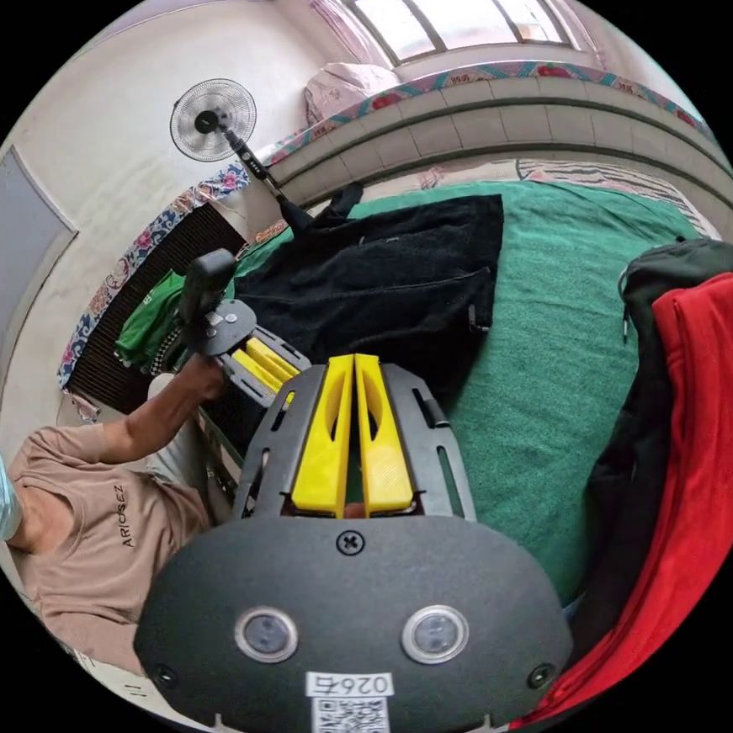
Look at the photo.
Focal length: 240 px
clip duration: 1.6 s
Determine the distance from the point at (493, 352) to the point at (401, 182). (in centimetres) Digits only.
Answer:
92.9
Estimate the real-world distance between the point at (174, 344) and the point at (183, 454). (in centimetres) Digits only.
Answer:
66.4
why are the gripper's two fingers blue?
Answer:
they're yellow, not blue
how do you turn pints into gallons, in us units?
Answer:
divide the number of pints by 8 to get gallons.
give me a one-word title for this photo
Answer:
laundry
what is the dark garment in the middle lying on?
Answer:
the dark garment is lying on a green cover on the bed.
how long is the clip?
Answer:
1.6 seconds
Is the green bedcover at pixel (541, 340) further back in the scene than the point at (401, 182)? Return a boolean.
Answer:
false
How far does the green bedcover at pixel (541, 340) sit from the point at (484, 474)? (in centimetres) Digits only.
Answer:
20.3
